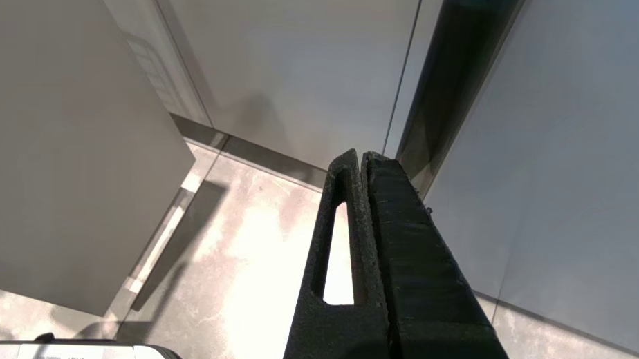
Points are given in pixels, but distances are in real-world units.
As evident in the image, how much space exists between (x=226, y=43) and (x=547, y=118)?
15.29 inches

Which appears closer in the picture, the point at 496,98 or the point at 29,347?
the point at 496,98

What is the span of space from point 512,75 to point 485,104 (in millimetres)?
38

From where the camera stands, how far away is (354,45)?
1.535 feet

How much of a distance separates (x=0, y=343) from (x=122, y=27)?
43.3 cm

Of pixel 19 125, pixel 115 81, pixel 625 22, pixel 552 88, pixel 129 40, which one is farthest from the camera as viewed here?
pixel 129 40

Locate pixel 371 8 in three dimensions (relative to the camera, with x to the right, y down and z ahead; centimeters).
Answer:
(4.9, -15.9, 41.7)

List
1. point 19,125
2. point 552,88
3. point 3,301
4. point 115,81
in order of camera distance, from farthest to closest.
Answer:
point 3,301, point 115,81, point 19,125, point 552,88

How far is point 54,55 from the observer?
42.9 cm

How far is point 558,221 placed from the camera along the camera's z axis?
0.447 metres

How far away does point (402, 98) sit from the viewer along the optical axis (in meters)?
0.516

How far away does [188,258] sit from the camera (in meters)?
0.822

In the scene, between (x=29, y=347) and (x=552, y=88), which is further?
(x=29, y=347)

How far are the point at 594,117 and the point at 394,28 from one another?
0.643 feet

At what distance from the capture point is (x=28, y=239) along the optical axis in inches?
18.97

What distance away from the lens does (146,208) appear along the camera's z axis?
69.1cm

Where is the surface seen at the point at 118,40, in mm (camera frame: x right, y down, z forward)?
(-225, -156, 506)

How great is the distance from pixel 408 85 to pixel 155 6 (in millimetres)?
326

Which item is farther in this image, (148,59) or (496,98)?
(148,59)

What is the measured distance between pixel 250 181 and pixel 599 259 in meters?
0.601

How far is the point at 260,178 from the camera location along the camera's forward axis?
2.886ft

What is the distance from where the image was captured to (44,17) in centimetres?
40.5

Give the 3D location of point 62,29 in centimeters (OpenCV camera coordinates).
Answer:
(-24.4, -14.3, 42.9)
